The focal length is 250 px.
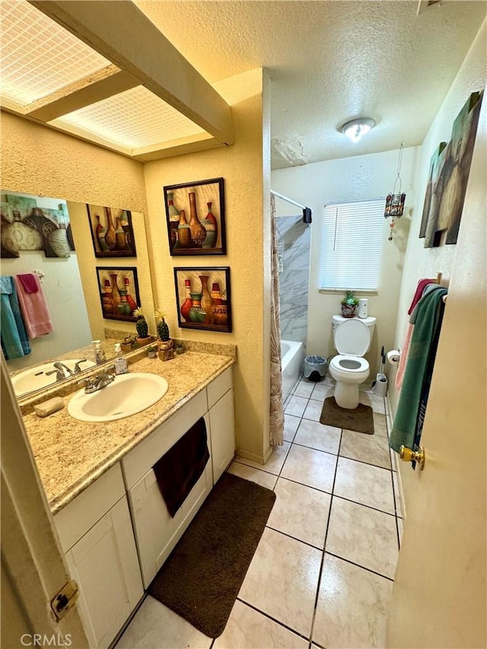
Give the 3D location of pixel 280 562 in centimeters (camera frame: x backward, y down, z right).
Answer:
(-137, 128, 20)

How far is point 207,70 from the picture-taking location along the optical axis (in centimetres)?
139

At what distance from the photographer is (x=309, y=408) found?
2.70 m

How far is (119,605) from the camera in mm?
1066

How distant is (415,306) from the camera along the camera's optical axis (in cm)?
141

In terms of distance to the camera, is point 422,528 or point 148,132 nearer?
point 422,528

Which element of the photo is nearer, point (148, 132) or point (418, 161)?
point (148, 132)

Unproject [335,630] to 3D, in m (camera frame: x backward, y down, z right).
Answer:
(-1.12, 1.35, 0.41)

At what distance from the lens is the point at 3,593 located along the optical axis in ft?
1.09

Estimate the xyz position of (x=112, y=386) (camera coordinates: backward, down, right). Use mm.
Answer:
(-1477, 363, -760)

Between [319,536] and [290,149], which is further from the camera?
[290,149]

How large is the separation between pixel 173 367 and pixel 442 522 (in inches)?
57.7

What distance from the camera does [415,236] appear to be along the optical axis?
87.4 inches

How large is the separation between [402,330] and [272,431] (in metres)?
1.43

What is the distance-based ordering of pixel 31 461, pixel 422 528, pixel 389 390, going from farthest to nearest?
pixel 389 390, pixel 422 528, pixel 31 461

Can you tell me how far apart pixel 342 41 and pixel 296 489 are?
2.57 m

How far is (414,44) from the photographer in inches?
48.7

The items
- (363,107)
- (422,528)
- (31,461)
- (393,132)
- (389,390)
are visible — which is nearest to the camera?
(31,461)

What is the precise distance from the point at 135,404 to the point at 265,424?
0.96 meters

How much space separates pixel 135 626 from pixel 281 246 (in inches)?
128

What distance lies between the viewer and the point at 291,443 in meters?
2.21

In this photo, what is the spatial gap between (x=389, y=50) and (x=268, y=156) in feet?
2.38

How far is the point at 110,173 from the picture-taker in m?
1.57
